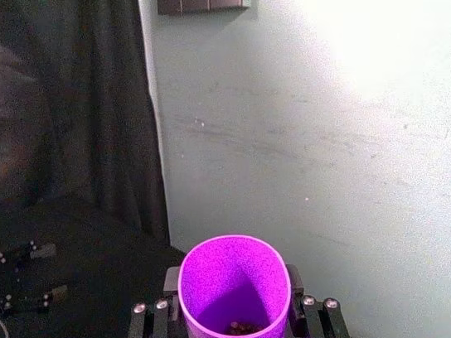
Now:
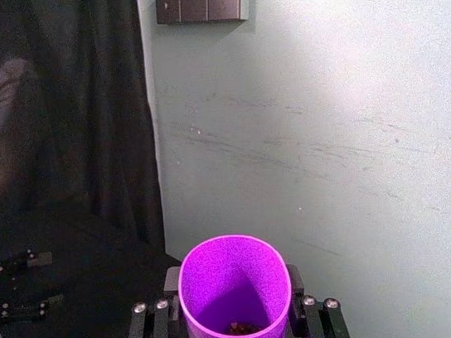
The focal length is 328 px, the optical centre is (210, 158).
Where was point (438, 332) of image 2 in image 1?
[449, 323]
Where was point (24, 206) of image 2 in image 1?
[28, 200]
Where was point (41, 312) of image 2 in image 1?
[45, 304]
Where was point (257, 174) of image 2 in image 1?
[262, 165]
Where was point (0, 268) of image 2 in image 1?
[3, 260]
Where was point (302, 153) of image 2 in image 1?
[307, 142]
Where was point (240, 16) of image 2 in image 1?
[243, 4]
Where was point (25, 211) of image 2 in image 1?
[28, 205]
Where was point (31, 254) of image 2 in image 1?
[34, 246]
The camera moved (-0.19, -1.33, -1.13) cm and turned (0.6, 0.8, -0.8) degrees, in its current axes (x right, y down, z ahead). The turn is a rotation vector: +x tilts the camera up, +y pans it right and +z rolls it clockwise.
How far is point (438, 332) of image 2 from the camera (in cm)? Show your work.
Match in image 1: (449, 323)
Lens distortion: small
With the camera's turn undone = (449, 323) rotated by (-0.6, -0.8, 0.8) degrees = (441, 329)
Parallax in x = 441 - 438 = 3 px, too small to triangulate
Depth ≈ 67.5 cm
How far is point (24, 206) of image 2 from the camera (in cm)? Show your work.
Match in image 1: (28, 200)
Lens distortion: small
With the camera's turn undone = (28, 200) rotated by (-0.6, -0.8, 0.8) degrees = (21, 201)
Parallax in y = 201 - 206 = -5 px, too small to triangulate
Depth ≈ 86.0 cm
